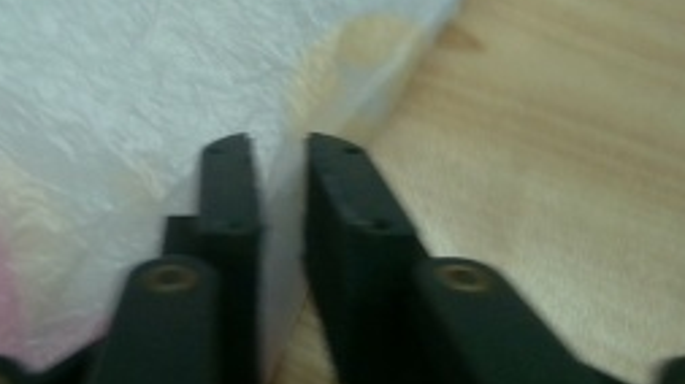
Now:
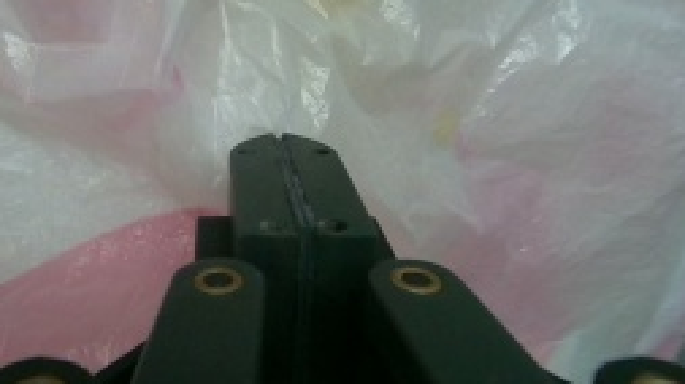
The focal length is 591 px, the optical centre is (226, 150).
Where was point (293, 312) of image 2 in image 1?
moved
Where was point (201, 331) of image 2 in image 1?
on the gripper
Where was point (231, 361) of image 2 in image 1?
on the gripper
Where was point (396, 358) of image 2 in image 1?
on the gripper
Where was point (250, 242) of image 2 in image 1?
on the gripper
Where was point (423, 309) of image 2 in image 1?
on the gripper
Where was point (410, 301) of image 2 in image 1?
on the gripper
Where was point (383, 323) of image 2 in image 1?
on the gripper
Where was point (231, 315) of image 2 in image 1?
on the gripper
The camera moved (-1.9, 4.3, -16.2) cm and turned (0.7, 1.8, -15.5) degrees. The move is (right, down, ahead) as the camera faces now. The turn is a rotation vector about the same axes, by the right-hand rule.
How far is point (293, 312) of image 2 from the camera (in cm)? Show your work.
Same point in image 1: it moved, so can't triangulate
Estimated depth: about 8.4 cm
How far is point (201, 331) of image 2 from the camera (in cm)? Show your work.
Same point in image 1: it moves with the camera, so can't triangulate
Estimated depth: about 6.5 cm
